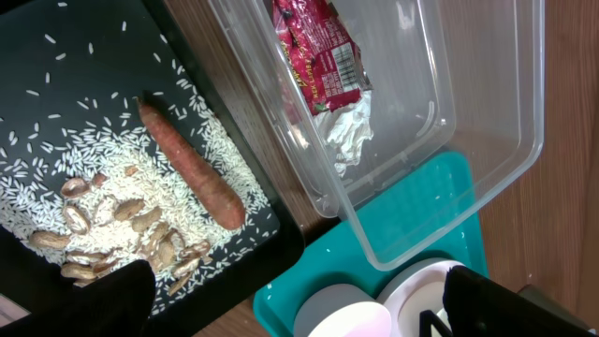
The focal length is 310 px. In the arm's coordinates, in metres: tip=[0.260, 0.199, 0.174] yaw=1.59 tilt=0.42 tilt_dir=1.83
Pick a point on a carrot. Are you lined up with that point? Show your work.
Carrot: at (215, 193)
Going straight down, the gripper lands at: (213, 138)
Error right in the image ≈ -0.005 m
Error up in the image ≈ -0.039 m
Image right, in the arm's axes = (cos(yaw), sin(yaw)) = (cos(1.59), sin(1.59)) = (-0.019, 1.000)
Image up, in the arm's axes = (-sin(yaw), cos(yaw)) = (-1.000, -0.019)
Move = error right * image right + error up * image up = -0.005 * (-0.019, 1.000) + (-0.039) * (-1.000, -0.019) = (0.039, -0.004) m
Target = tip + move = (0.260, 0.199) + (0.039, -0.004) = (0.299, 0.195) m
Distance to move = sqrt(0.039^2 + (-0.004)^2) = 0.039 m
Lined up (within 0.02 m)? 0.039 >= 0.02, so no
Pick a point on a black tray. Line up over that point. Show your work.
Black tray: at (32, 284)
Going straight down, the gripper lands at: (213, 138)
Error right in the image ≈ -0.143 m
Error up in the image ≈ -0.096 m
Image right, in the arm's axes = (cos(yaw), sin(yaw)) = (cos(1.59), sin(1.59)) = (-0.019, 1.000)
Image up, in the arm's axes = (-sin(yaw), cos(yaw)) = (-1.000, -0.019)
Move = error right * image right + error up * image up = -0.143 * (-0.019, 1.000) + (-0.096) * (-1.000, -0.019) = (0.099, -0.141) m
Target = tip + move = (0.260, 0.199) + (0.099, -0.141) = (0.359, 0.058) m
Distance to move = sqrt(0.099^2 + (-0.141)^2) = 0.172 m
Lined up already (within 0.02 m)? 0.172 >= 0.02, so no
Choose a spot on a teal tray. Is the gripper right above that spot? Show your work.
Teal tray: at (333, 263)
Going straight down, the gripper lands at: (213, 138)
Error right in the image ≈ 0.123 m
Error up in the image ≈ -0.162 m
Image right, in the arm's axes = (cos(yaw), sin(yaw)) = (cos(1.59), sin(1.59)) = (-0.019, 1.000)
Image up, in the arm's axes = (-sin(yaw), cos(yaw)) = (-1.000, -0.019)
Move = error right * image right + error up * image up = 0.123 * (-0.019, 1.000) + (-0.162) * (-1.000, -0.019) = (0.160, 0.126) m
Target = tip + move = (0.260, 0.199) + (0.160, 0.126) = (0.420, 0.325) m
Distance to move = sqrt(0.160^2 + 0.126^2) = 0.204 m
Lined up (within 0.02 m)? 0.204 >= 0.02, so no
